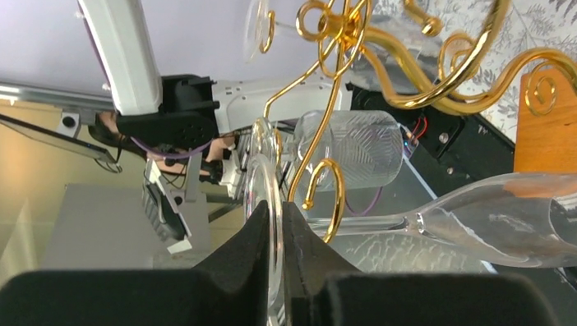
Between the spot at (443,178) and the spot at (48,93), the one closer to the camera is the spot at (443,178).
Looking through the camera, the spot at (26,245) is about 2.97 m away.
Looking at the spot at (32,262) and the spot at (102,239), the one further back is the spot at (32,262).
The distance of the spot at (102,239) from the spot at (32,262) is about 1.43 m.
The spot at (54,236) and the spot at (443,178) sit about 2.42 m from each other.
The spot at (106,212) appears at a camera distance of 2.42 m.
